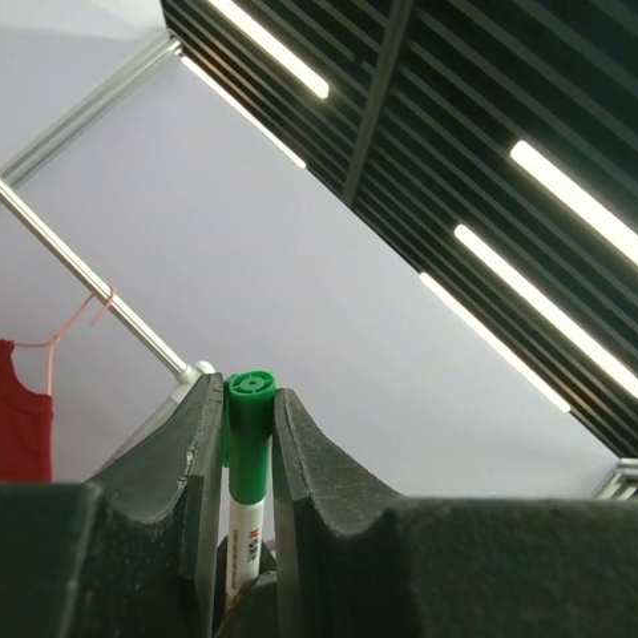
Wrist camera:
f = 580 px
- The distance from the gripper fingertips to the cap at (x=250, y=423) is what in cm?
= 1.1
